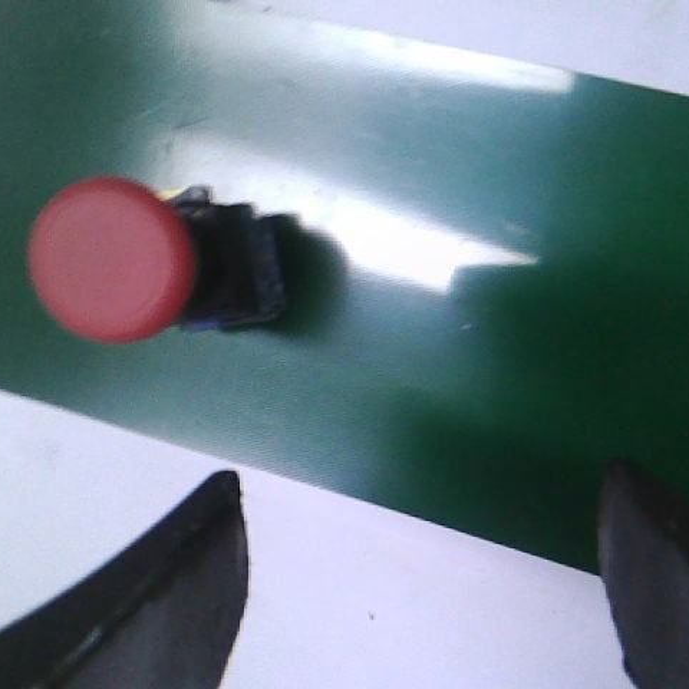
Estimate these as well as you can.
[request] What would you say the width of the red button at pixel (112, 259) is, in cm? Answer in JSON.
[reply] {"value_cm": 3.1}
